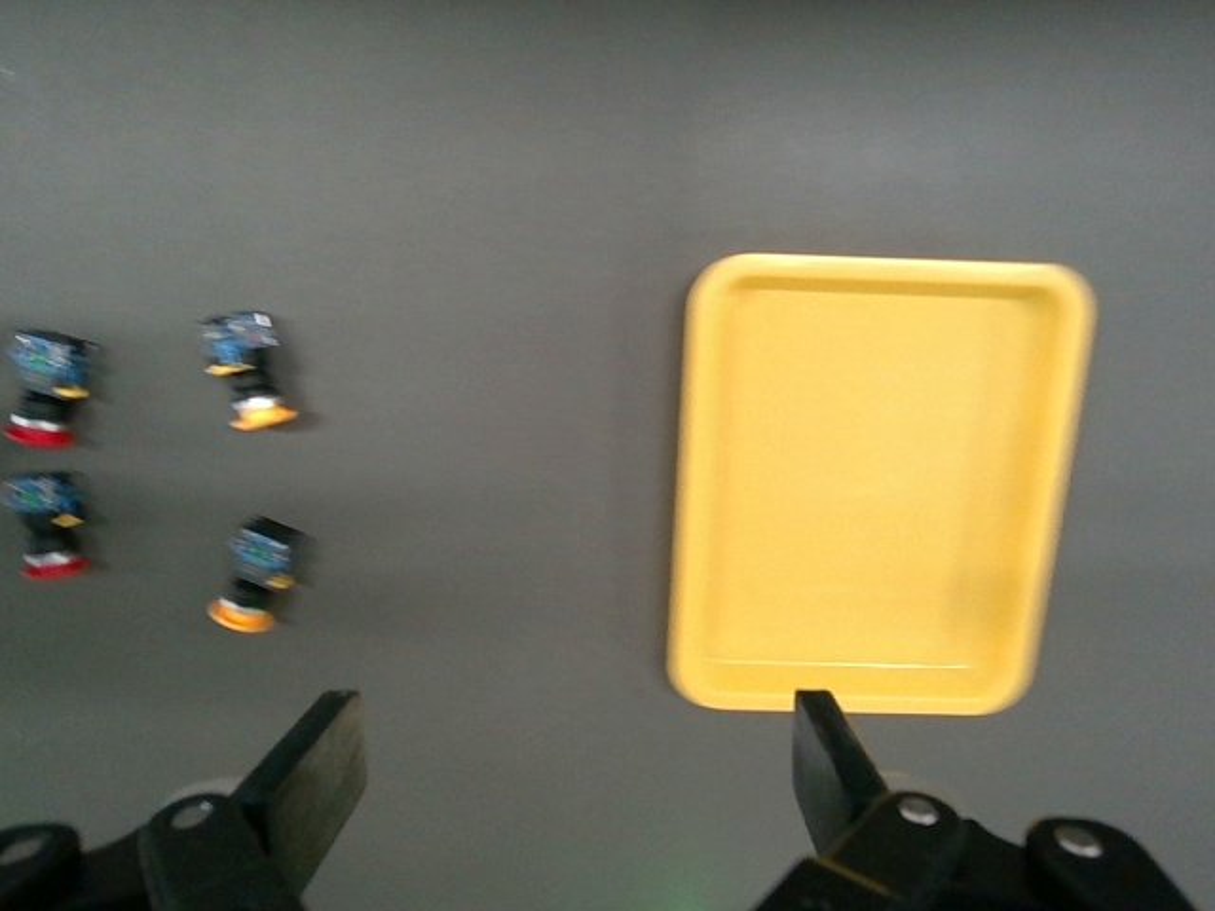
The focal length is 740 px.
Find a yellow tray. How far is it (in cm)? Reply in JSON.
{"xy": [883, 407], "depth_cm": 52.5}
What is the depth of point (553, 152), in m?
0.490
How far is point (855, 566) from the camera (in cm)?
55.4
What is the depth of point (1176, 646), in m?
0.569
